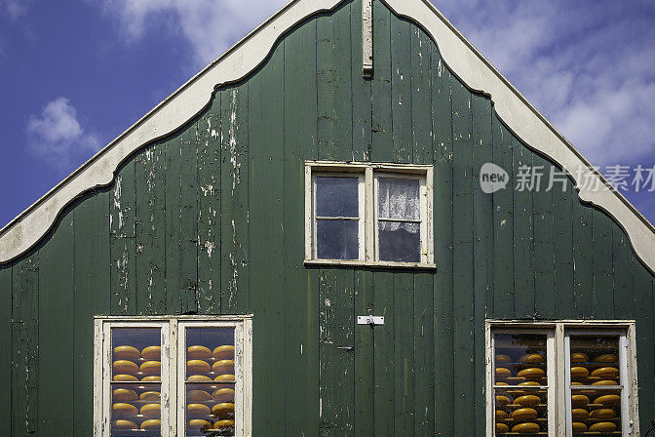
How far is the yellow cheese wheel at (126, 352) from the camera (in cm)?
912.5
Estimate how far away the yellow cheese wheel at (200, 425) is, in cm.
909.4
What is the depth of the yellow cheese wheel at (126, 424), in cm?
905.5
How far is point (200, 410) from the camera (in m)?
9.12
